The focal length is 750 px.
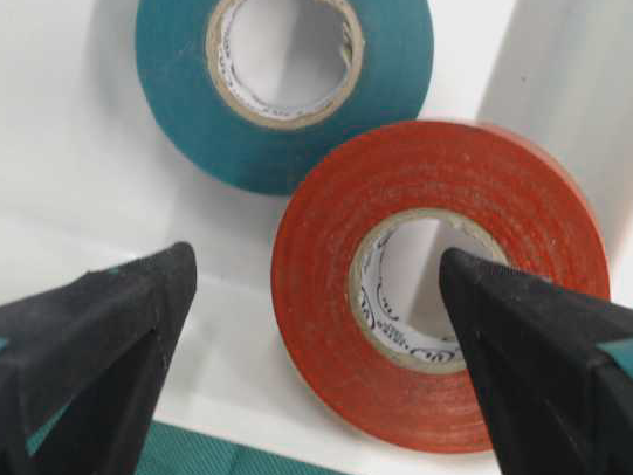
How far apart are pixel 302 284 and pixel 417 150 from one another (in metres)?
0.040

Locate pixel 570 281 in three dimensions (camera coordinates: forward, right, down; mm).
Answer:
(152, 52, 9)

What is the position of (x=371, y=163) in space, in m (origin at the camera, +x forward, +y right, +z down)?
(0.158, 0.012, -0.016)

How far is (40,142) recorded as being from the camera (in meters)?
0.200

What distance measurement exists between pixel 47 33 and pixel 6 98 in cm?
2.1

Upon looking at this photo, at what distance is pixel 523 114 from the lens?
0.196m

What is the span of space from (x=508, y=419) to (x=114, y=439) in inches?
2.71

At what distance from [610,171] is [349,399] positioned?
8.0cm

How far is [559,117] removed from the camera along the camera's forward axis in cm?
19.2

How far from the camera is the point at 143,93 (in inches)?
7.72

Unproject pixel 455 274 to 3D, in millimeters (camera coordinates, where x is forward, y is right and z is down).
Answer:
(157, 29, 8)

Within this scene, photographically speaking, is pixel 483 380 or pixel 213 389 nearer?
pixel 483 380

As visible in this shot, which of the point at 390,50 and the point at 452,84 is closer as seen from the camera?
the point at 390,50

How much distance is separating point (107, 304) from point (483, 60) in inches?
4.77

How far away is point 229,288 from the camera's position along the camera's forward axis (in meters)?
0.210

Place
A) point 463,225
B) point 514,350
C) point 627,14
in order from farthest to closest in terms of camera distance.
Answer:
point 627,14 → point 463,225 → point 514,350

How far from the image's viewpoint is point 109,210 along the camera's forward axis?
0.205 meters

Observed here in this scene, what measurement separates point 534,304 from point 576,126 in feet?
0.271

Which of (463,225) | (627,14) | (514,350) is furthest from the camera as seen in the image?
(627,14)

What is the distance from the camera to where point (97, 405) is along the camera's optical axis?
0.133 metres

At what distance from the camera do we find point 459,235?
20.5cm

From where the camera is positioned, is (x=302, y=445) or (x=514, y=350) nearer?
(x=514, y=350)

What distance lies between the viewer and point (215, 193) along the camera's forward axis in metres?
0.203
